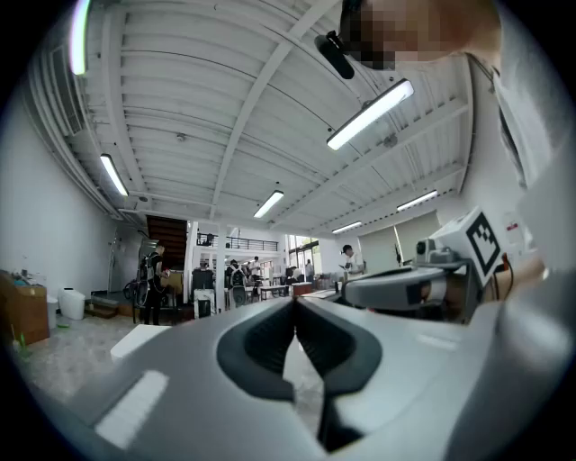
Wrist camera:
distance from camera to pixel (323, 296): 1.8 metres
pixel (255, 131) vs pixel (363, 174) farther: Pixel (363, 174)
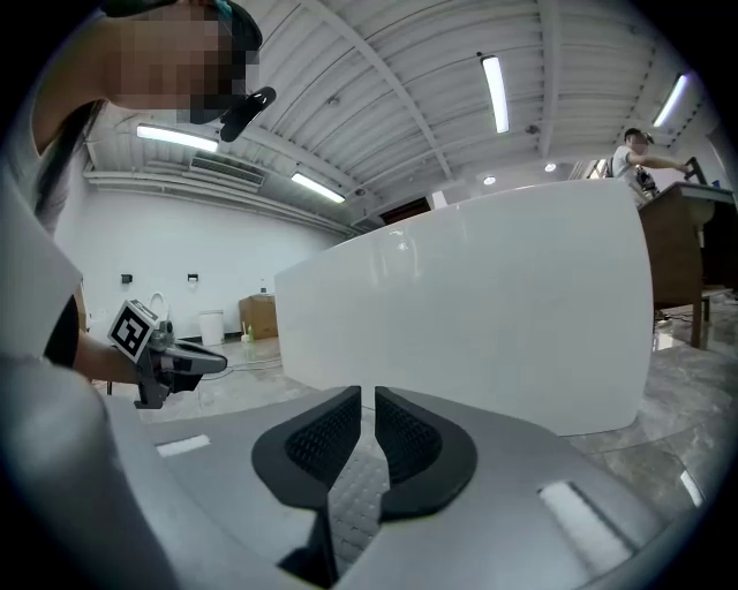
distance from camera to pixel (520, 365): 0.3 metres
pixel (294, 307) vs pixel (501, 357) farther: Pixel (294, 307)
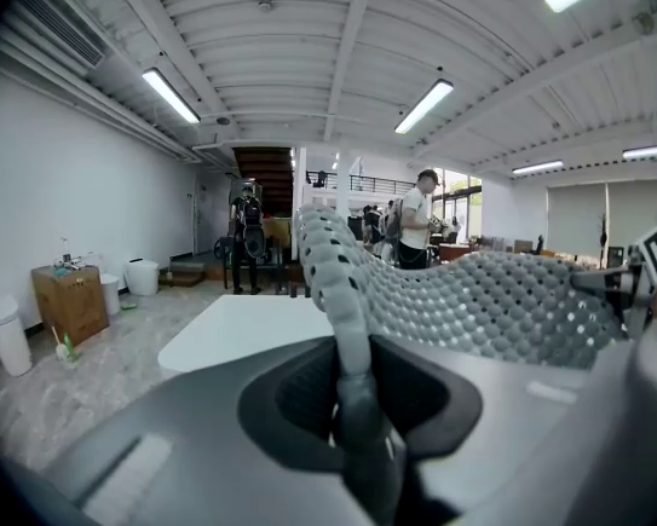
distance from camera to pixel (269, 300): 1.1 metres
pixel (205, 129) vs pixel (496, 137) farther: Pixel (205, 129)
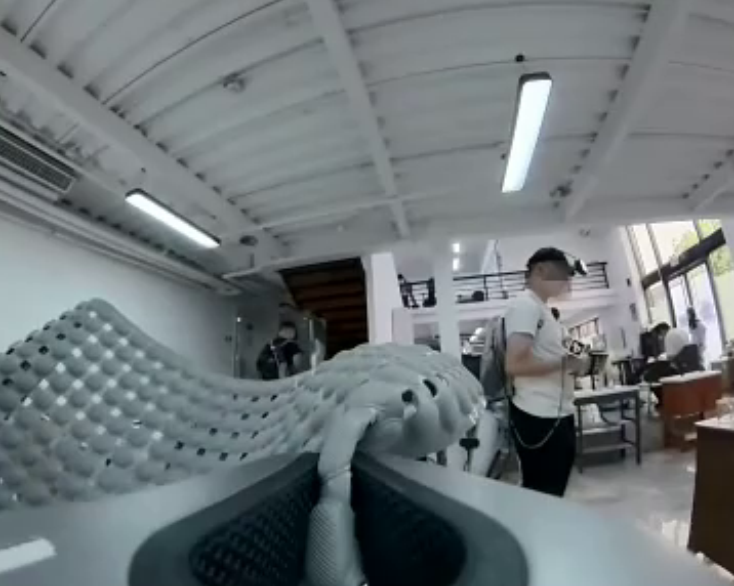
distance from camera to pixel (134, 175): 2.2 metres
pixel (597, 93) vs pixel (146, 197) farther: Pixel (146, 197)
